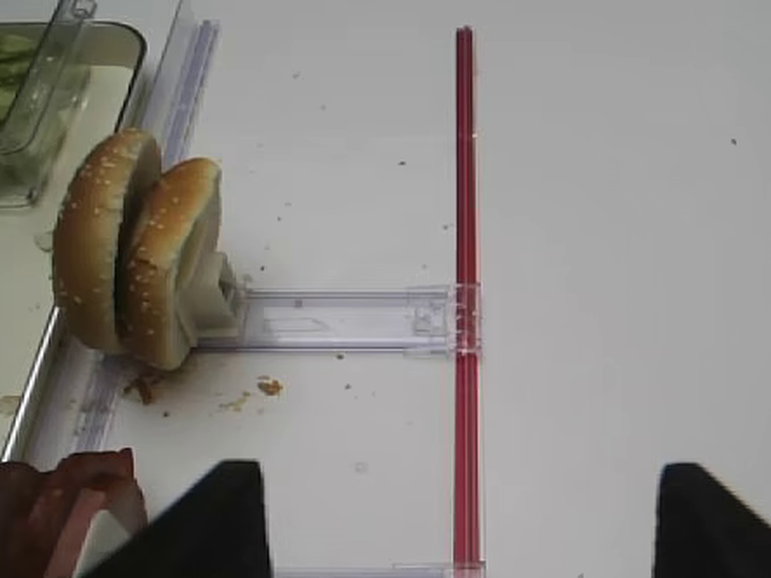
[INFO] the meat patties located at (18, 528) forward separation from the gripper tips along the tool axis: 14.3 centimeters
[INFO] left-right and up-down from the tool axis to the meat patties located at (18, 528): left by 15.0 centimeters, down by 10.7 centimeters
